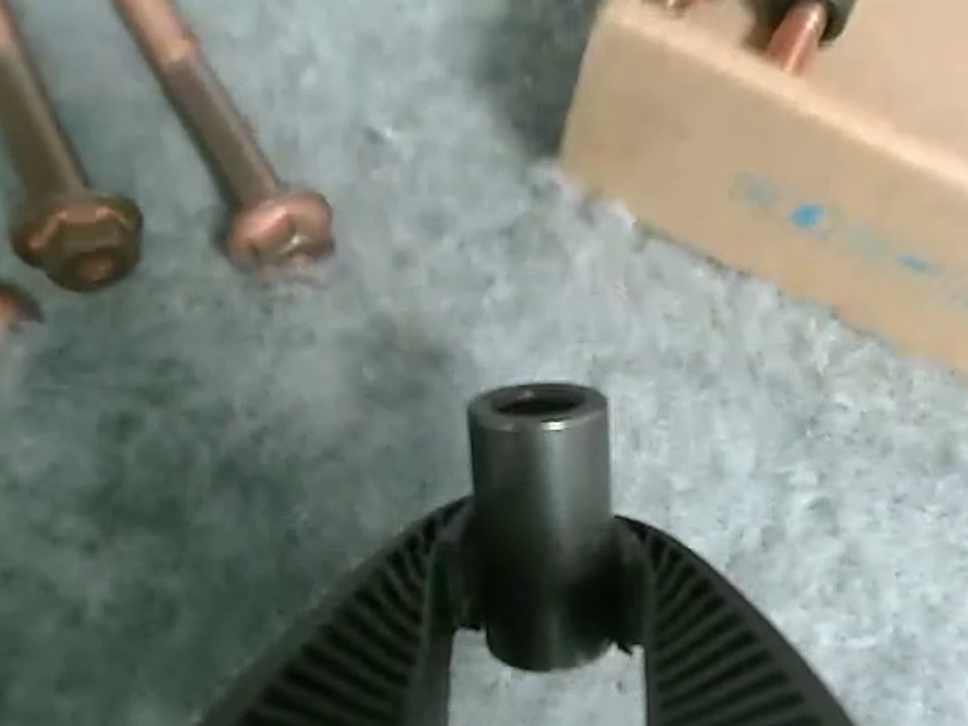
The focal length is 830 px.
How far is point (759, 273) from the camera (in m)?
0.173
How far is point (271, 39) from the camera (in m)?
0.171
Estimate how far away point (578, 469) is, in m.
0.110
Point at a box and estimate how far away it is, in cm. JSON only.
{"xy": [867, 225], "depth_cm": 14.6}
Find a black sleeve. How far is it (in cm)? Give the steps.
Location: (537, 454)
Edges: (550, 382), (550, 671)
Size in pixels = 671 - 382 = 289 px
True size ≈ 4.0 cm
Depth = focal length * true size / size in pixels = 830 * 4.0 / 289 = 11.5 cm
